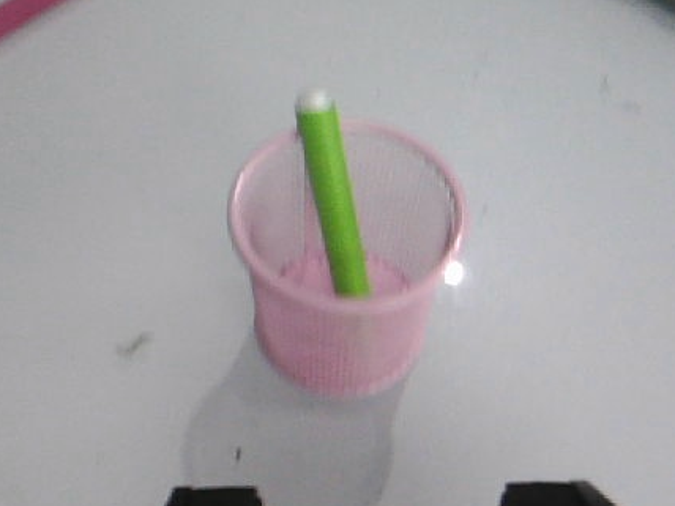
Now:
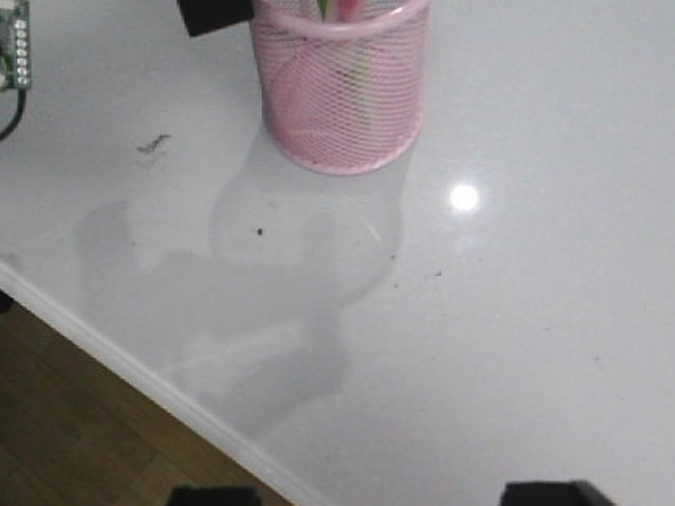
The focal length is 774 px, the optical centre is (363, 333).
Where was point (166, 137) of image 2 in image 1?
[148, 340]
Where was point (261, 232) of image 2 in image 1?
[239, 452]
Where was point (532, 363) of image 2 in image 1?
out of view
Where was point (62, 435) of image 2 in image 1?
out of view
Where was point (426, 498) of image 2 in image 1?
out of view
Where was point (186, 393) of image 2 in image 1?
out of view
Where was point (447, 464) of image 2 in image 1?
out of view
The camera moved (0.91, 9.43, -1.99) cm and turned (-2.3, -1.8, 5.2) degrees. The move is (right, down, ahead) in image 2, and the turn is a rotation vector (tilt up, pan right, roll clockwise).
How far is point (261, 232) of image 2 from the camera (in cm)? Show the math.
In image 1: (239, 452)
Lens distortion: small
Corrected for the turn = (239, 452) rotated by (2.3, 1.8, -5.2) degrees = (274, 429)
Disparity in y = 429 - 232 = 197 px
Pixels from centre = 429 - 333 = 96 px
Depth = (focal length × move down - pixels from centre × move ahead) / disparity = (774 × 9.43 - 96 × (-1.99)) / 197 = (7298.82 - (-191.04)) / 197 = 7489.86 / 197 = 38.0 cm
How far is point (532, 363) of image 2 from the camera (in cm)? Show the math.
In image 1: out of view, so can't triangulate
Depth ≈ 35.1 cm
